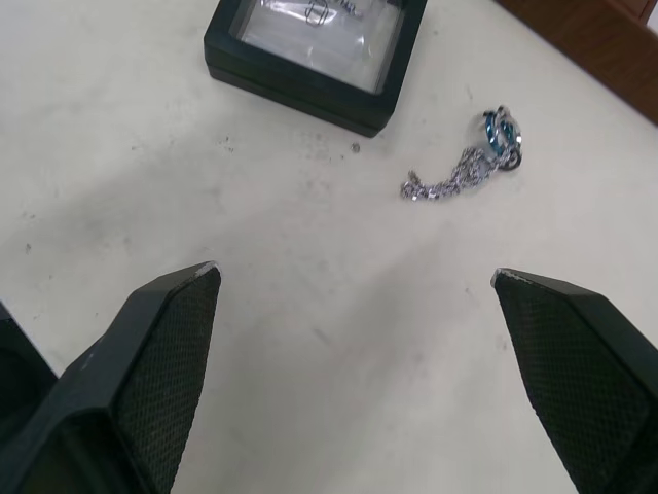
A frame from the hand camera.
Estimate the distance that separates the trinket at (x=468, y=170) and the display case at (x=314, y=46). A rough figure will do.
3 inches
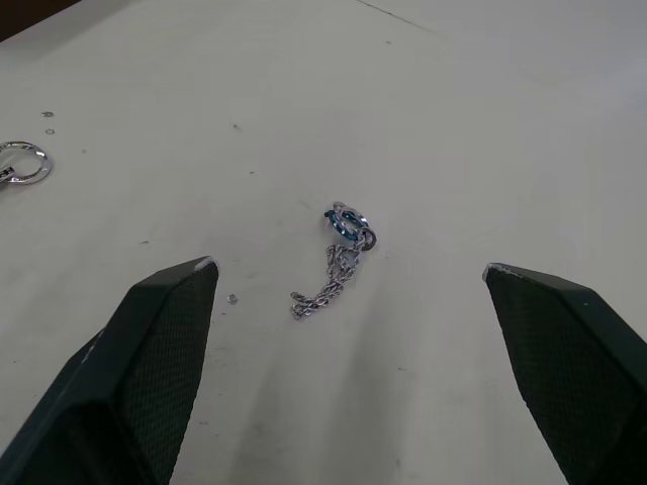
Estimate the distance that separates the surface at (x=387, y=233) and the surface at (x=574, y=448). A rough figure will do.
5 inches
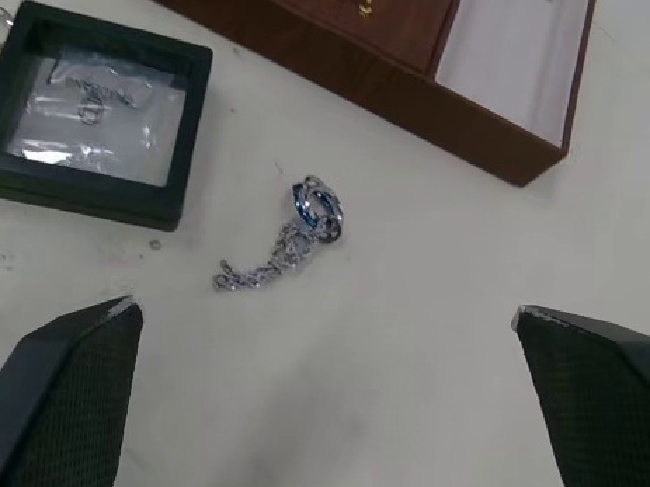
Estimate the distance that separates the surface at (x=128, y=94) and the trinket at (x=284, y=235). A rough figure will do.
3 inches
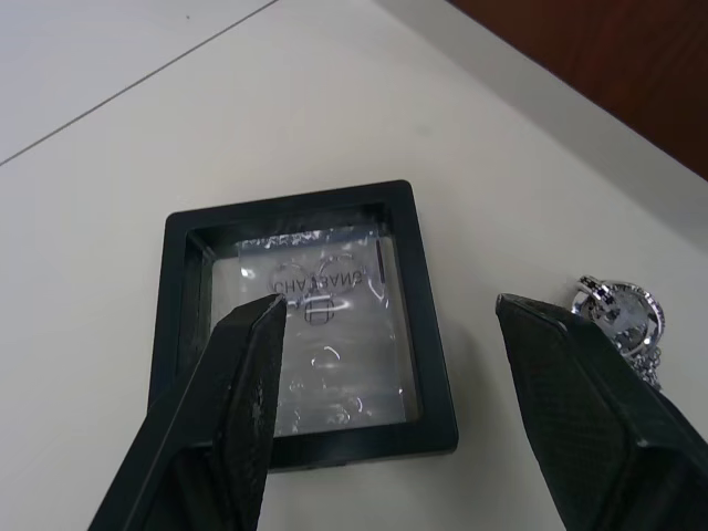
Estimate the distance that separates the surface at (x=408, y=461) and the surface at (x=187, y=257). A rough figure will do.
3 inches
